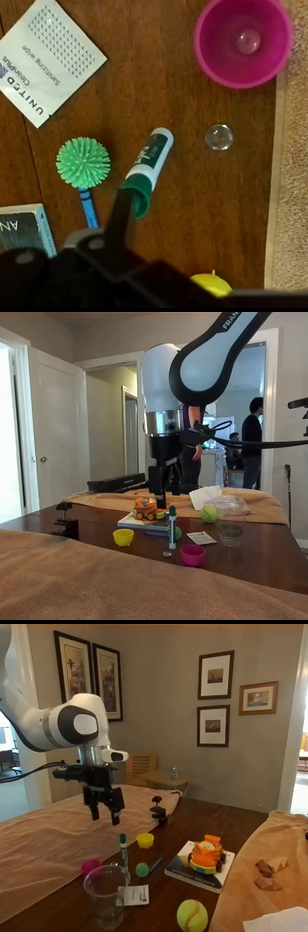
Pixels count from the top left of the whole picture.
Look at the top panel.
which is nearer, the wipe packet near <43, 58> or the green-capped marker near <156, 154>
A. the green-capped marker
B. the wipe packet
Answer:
A
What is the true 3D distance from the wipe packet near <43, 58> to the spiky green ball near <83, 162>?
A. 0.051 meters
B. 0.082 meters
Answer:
B
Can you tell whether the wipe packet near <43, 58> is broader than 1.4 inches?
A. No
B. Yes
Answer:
B
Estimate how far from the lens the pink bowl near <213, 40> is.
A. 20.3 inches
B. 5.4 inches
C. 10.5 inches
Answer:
C
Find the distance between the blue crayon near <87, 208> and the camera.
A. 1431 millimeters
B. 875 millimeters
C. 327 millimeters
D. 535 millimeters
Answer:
C
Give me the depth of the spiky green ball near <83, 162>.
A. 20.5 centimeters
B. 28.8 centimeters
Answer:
B
